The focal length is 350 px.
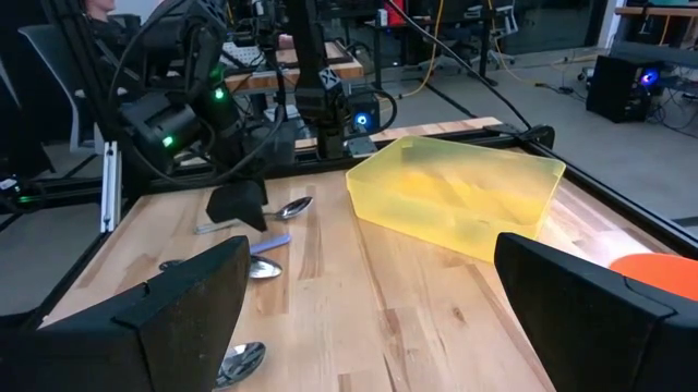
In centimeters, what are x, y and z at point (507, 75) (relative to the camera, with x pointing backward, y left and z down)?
(-465.8, -209.1, -157.2)

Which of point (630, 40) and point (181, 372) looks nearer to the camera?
point (181, 372)

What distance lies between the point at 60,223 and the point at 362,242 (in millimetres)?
2627

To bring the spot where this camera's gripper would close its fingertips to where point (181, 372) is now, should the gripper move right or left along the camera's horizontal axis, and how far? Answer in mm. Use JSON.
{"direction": "left", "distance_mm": 44}

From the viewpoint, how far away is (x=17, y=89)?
10.747 feet

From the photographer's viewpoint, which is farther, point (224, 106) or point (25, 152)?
point (25, 152)

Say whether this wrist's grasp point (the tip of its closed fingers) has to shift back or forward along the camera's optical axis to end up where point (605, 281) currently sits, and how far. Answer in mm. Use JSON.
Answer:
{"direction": "back", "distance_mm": 36}

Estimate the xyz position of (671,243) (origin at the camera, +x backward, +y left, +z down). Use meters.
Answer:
(-0.412, -0.377, 0.056)

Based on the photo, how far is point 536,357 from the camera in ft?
1.014

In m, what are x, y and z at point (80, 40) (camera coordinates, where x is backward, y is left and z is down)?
(-0.510, 0.387, -0.223)

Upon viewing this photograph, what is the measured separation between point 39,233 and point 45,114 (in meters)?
1.888

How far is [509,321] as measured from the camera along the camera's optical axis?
1.130ft

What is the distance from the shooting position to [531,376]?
29.6 centimetres

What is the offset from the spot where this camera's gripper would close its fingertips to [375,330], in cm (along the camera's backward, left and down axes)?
(-24.1, -1.6, 11.4)

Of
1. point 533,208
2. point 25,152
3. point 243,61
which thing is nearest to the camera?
point 533,208

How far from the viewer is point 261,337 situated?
354 mm

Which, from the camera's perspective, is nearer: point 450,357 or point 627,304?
point 627,304

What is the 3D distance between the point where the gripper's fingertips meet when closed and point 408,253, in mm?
349

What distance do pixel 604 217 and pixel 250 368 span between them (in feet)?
1.564

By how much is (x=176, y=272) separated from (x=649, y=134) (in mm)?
3610

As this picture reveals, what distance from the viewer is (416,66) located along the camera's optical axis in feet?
15.864

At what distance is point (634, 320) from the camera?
62mm

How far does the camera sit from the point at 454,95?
4058 mm

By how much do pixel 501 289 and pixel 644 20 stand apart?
12.514ft

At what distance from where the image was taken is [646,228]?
442 millimetres

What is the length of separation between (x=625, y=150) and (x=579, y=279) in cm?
315.4

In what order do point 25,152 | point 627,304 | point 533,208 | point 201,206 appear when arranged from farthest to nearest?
point 25,152, point 201,206, point 533,208, point 627,304
